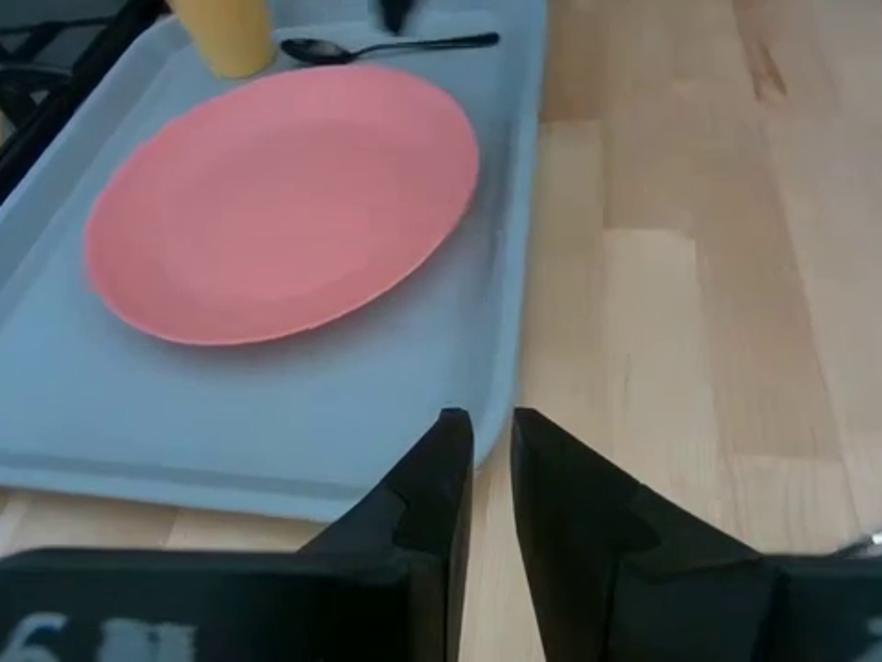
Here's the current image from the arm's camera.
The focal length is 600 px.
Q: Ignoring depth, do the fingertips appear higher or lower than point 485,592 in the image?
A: Higher.
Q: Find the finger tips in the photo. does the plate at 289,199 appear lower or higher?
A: Higher.
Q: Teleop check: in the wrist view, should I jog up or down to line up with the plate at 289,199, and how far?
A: 0.6 cm up.
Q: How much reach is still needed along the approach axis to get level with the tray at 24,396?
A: About 20.6 cm.
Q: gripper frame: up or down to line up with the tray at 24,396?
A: Down.
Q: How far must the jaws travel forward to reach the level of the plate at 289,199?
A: About 30.5 cm.
